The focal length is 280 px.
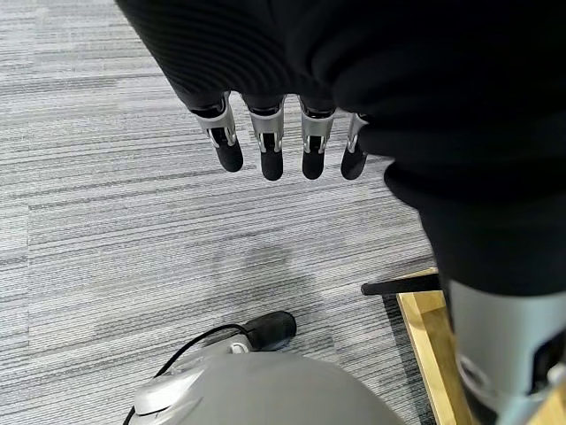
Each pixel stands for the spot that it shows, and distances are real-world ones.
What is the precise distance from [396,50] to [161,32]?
0.057 m

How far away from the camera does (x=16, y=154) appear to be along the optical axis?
602 millimetres

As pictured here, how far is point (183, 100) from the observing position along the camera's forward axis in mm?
112

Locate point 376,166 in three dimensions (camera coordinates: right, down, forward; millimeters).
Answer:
(236, -166, 748)

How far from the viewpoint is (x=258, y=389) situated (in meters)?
0.156

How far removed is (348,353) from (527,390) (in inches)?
23.09

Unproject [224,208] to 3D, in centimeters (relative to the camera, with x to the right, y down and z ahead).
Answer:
(-15.1, -4.7, 64.4)

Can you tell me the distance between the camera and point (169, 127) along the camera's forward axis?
0.678 meters

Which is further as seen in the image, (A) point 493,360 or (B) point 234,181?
(B) point 234,181

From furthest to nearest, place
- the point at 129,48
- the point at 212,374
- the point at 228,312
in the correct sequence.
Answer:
the point at 129,48, the point at 228,312, the point at 212,374

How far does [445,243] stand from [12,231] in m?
0.777

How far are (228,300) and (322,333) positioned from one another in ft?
0.708

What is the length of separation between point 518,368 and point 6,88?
3.235 ft

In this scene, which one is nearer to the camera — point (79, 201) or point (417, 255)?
point (79, 201)

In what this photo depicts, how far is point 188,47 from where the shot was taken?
0.073 metres

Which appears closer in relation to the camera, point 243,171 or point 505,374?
point 505,374

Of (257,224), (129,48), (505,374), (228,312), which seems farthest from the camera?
(129,48)

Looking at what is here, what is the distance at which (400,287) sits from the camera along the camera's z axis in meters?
0.485

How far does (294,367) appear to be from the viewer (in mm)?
174

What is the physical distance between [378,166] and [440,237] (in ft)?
2.414

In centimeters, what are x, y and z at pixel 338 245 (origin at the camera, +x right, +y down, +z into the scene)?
(11.9, 4.2, 66.7)

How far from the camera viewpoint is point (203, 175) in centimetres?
65.7

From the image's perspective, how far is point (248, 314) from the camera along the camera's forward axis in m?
0.590
